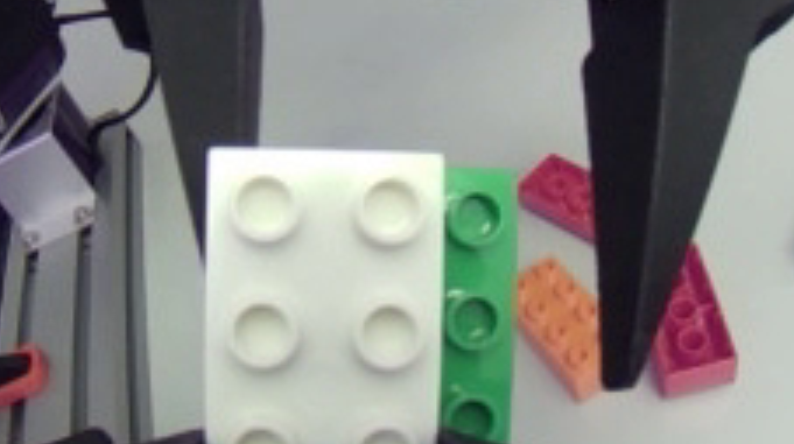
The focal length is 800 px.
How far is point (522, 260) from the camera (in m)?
0.38
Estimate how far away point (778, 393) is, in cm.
28.8
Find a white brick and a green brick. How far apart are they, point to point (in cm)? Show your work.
White brick: pixel (316, 351), depth ≈ 10.7 cm
Green brick: pixel (477, 309), depth ≈ 12.2 cm
Gap across the image ≈ 2.5 cm
Depth gap = 12.2 − 10.7 = 1.5 cm
Straight-line distance = √(gap across the image² + depth gap²) = √(2.5² + 1.5²) = 2.9 cm
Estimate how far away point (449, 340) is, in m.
0.12
